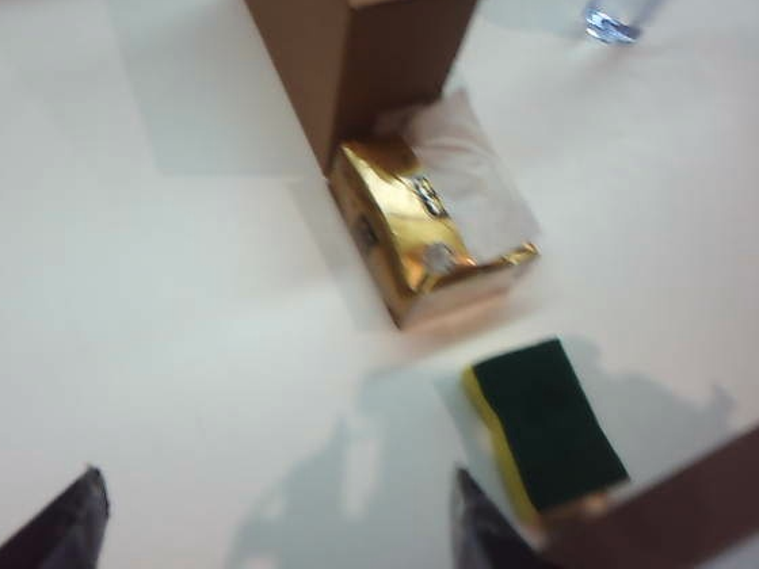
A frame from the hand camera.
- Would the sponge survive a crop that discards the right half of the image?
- No
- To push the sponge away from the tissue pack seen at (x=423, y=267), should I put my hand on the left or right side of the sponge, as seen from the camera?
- Left
